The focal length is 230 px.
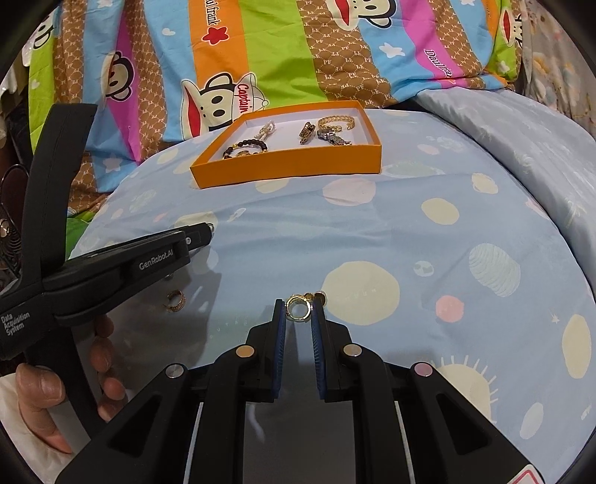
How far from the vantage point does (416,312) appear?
0.12 meters

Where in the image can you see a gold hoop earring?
(298, 307)

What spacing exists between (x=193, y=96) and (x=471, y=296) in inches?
23.76

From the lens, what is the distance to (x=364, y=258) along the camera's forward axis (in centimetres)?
15.3

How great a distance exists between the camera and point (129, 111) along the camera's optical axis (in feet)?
1.50

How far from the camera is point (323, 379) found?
0.232ft

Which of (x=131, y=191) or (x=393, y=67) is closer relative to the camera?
(x=131, y=191)

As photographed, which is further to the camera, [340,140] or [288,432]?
[340,140]

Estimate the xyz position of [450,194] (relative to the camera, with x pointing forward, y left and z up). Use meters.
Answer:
(0.180, -0.142, 0.053)

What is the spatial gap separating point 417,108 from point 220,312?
52.3cm

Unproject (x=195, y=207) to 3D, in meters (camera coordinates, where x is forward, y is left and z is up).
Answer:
(0.232, 0.113, 0.047)

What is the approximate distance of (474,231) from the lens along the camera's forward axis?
5.83 inches

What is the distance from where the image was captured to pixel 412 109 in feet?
1.27

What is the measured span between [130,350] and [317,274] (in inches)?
6.19

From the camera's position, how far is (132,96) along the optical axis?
1.448 feet

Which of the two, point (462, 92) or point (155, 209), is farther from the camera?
point (462, 92)

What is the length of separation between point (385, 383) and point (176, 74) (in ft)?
2.16

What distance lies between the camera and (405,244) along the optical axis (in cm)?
15.4
